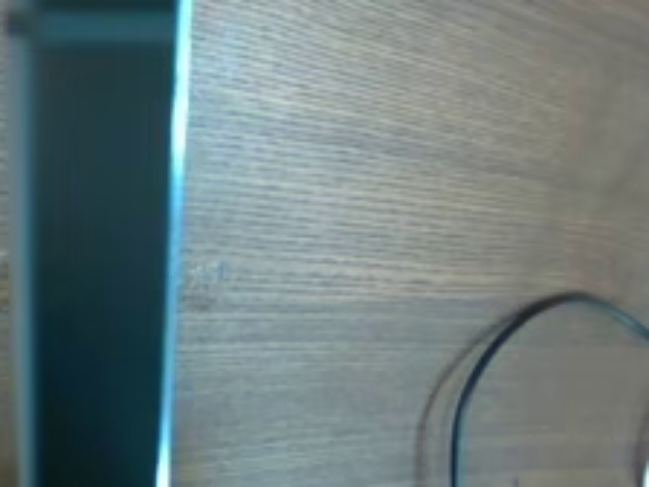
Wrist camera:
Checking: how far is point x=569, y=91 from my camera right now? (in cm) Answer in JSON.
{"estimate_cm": 40}
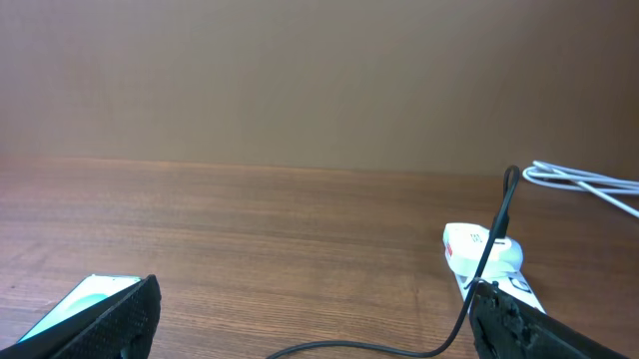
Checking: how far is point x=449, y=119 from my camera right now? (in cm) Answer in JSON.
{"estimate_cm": 58}
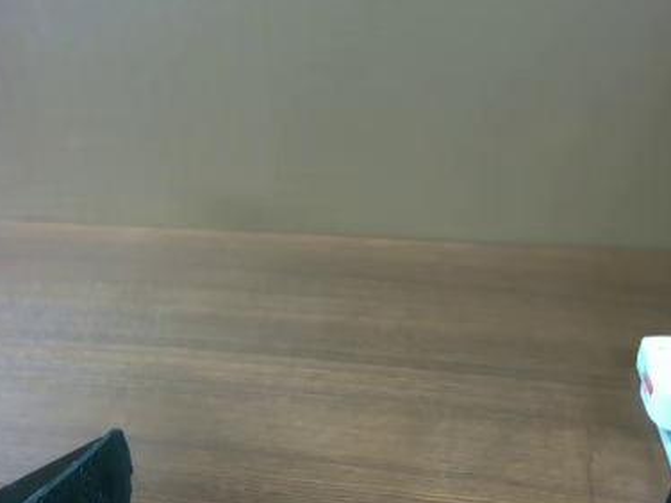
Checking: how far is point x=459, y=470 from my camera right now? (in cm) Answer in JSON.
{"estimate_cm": 33}
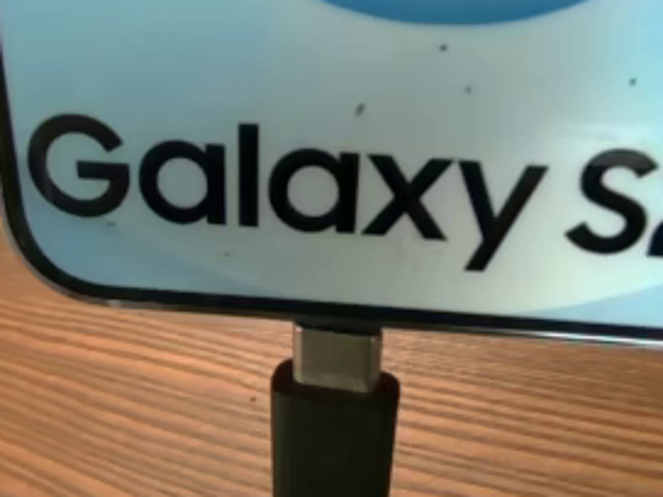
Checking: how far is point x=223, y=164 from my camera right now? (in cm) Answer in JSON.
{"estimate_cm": 6}
